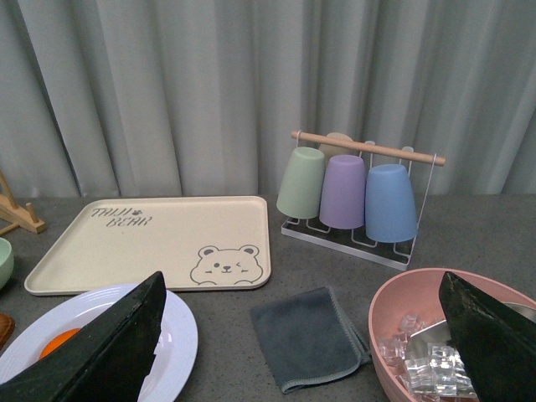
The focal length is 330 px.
Measured end to end, the green cup at (x=300, y=190) is approximately 4.8 inches.
The estimated width of the green cup at (x=300, y=190) is 2.7 inches.
Looking at the green cup at (x=300, y=190) and the pink bowl at (x=408, y=293), the camera sits closer to the pink bowl.
The width of the grey cloth at (x=311, y=345) is 4.8 inches.
